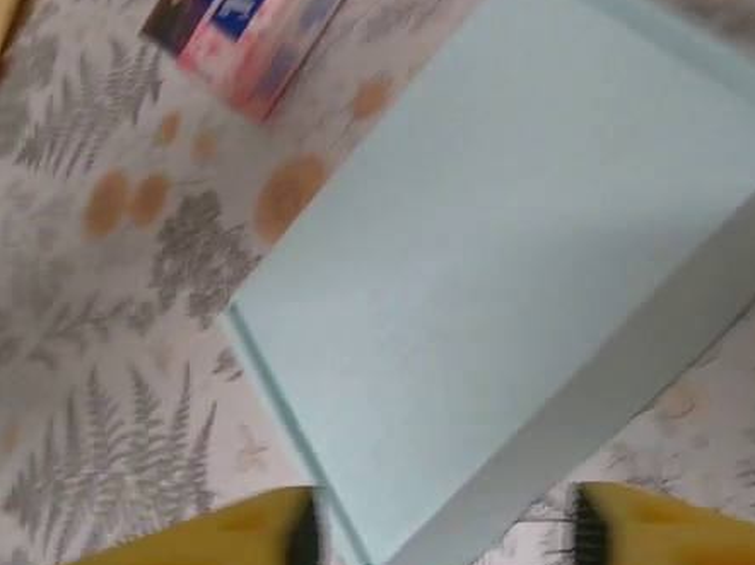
Q: Tell me whether the box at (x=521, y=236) sits left of the fingers. Yes or no?
A: no
Q: how far ahead along the gripper direction is the box
A rough figure will do.
A: approx. 0.08 m
